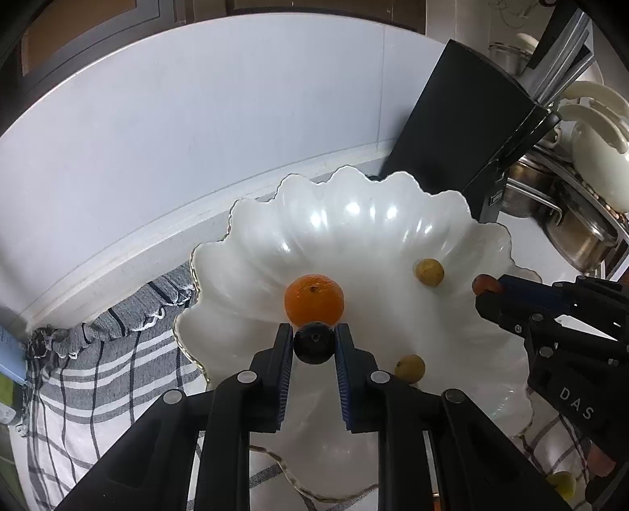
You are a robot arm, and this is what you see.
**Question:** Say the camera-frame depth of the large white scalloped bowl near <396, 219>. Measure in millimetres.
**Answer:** 254 mm.

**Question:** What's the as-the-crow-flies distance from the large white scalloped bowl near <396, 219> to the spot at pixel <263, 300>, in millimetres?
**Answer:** 160 mm.

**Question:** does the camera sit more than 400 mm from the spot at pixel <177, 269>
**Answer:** No.

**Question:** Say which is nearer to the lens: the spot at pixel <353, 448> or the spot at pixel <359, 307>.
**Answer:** The spot at pixel <353, 448>.

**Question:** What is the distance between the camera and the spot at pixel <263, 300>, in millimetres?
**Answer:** 209 mm.

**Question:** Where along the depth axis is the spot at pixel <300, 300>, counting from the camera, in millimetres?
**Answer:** 179 mm.

